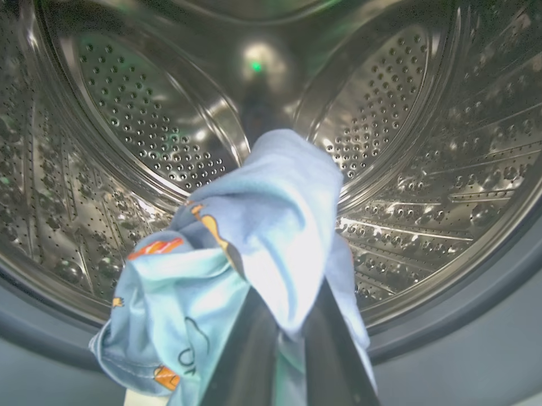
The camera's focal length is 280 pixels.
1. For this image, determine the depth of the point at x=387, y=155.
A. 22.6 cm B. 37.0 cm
B.
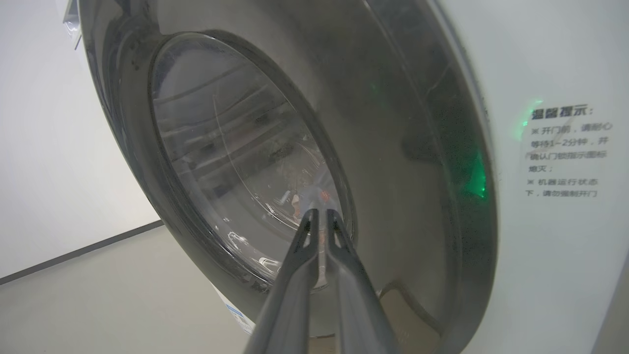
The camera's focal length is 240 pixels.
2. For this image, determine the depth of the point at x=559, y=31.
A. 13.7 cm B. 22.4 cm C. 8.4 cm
C.
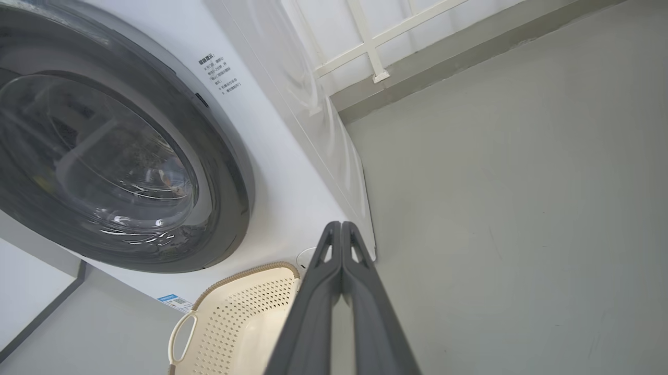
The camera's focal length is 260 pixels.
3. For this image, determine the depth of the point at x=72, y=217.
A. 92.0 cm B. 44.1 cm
B.
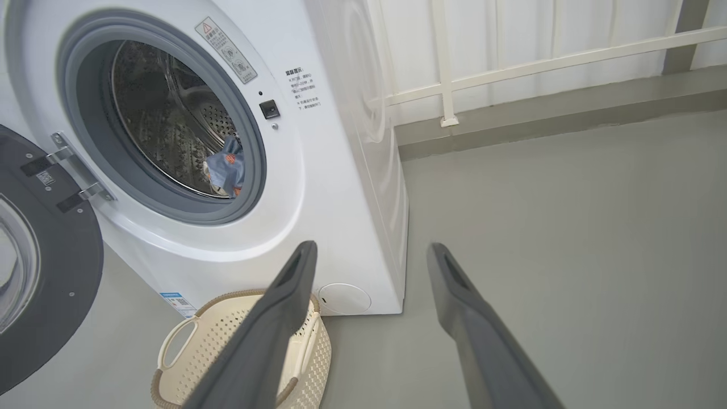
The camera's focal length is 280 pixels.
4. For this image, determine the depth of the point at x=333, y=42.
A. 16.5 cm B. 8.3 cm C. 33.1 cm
C.
